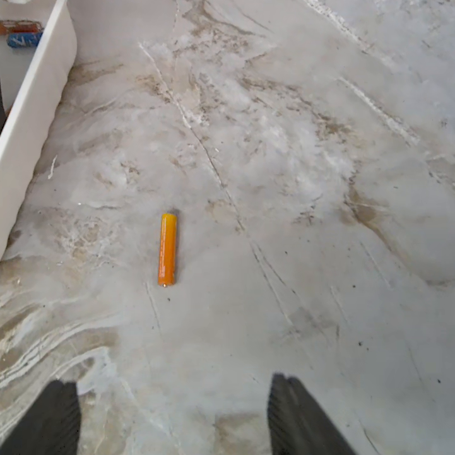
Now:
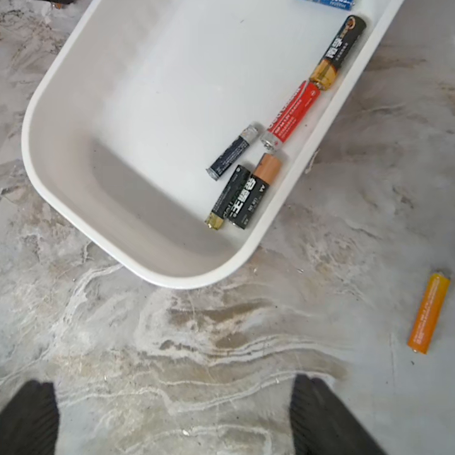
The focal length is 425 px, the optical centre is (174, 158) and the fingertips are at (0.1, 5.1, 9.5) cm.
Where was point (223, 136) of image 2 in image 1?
out of view
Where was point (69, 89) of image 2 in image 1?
out of view
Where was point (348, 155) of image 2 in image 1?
[81, 151]
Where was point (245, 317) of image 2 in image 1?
[16, 329]
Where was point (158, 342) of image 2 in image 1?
out of view
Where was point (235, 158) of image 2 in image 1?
out of view
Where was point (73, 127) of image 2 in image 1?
out of view
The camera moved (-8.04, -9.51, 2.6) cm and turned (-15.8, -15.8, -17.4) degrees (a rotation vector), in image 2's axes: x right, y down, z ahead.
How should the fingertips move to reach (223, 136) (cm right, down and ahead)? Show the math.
Same point in image 1: out of view, so can't triangulate
Estimated depth ≈ 29.9 cm
Right of the camera ≈ 3.4 cm
Down from the camera ≈ -1.4 cm
From the fingertips = (right, down, depth) - fingertips = (3.4, -1.4, 29.9) - (0.1, 5.1, 9.5) = (3.3, -6.5, 20.4) cm
Between the fingers? no
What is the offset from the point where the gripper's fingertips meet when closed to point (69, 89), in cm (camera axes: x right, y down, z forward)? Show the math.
Same point in image 1: out of view, so can't triangulate
Estimated depth ≈ 28.2 cm
Right of the camera ≈ -7.0 cm
Down from the camera ≈ -4.2 cm
From the fingertips = (right, down, depth) - fingertips = (-7.0, -4.2, 28.2) - (0.1, 5.1, 9.5) = (-7.1, -9.3, 18.7) cm
Between the fingers? no
